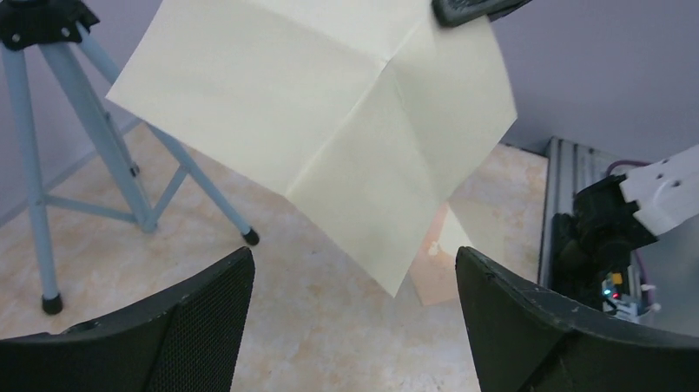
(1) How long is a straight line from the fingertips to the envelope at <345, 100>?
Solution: 6.4 centimetres from the fingertips.
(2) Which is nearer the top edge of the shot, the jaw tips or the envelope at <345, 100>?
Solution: The envelope at <345, 100> is closer to the top edge than the jaw tips.
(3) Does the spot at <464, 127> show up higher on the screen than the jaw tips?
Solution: Yep.
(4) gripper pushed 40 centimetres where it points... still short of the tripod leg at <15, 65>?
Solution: nope
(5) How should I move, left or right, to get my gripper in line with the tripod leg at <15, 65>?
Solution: Should be left.
